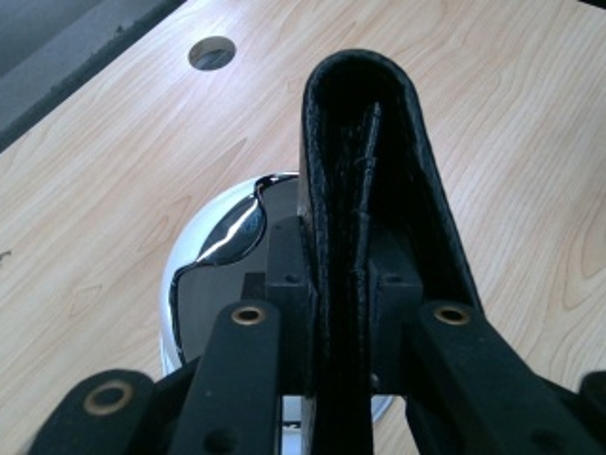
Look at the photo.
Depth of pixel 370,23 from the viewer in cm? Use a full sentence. The distance from the camera to pixel 370,23 comes out to 41.4 centimetres.
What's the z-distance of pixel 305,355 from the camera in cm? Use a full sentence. From the lens, pixel 305,355 is about 8.0 centimetres away.
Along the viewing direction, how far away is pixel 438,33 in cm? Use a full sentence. Seen from the camera, pixel 438,33 lies at a depth of 40.1 centimetres.
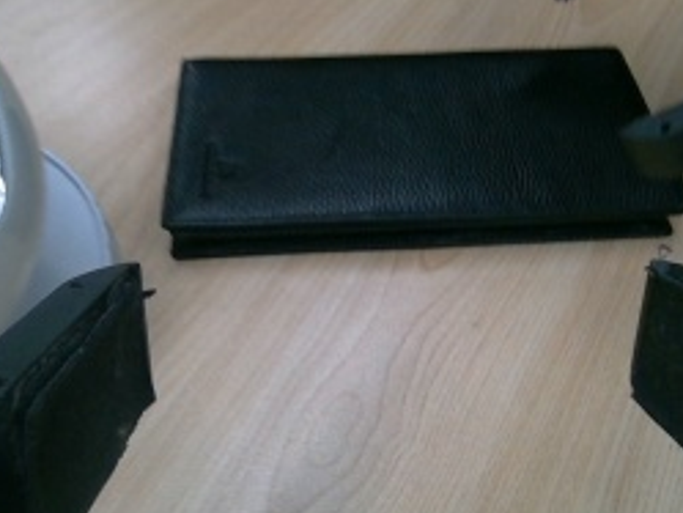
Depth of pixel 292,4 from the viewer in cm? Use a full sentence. The distance from the camera to pixel 292,4 comes out to 30.3 centimetres.
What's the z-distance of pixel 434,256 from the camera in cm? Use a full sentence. From the lens, pixel 434,256 is about 21.7 centimetres away.
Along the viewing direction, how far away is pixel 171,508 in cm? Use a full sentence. Seen from the camera, pixel 171,508 lies at a depth of 16.5 centimetres.
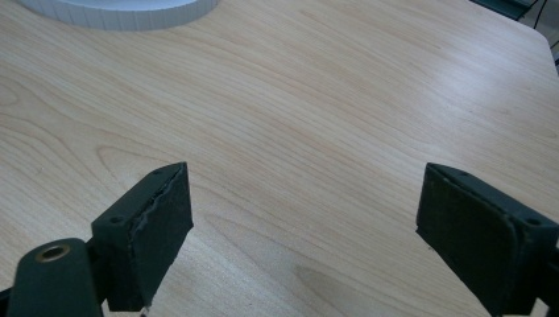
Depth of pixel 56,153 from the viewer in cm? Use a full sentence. The distance from the camera to pixel 56,153 comes out to 14.1 centimetres.
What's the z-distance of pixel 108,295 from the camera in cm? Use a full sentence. From the lens, pixel 108,295 is about 6.5 centimetres away.
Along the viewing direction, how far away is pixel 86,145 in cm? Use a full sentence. Seen from the camera, pixel 86,145 lies at a depth of 14.7 centimetres.
